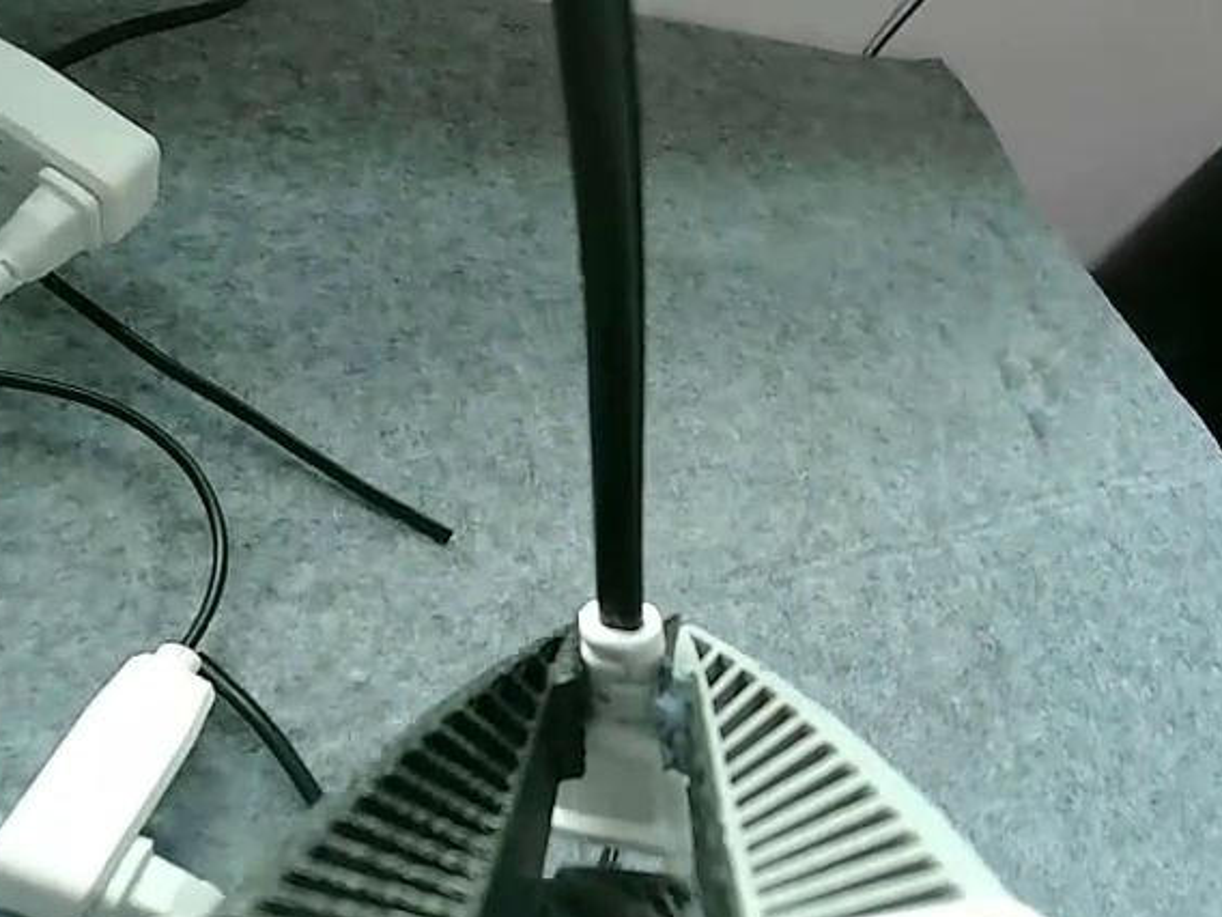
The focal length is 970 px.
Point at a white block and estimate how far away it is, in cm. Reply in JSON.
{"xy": [95, 795], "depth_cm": 18.3}
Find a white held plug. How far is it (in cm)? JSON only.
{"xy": [616, 782], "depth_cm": 13.3}
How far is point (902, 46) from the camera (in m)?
0.618
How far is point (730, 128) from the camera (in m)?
0.485
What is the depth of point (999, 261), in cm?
54.1
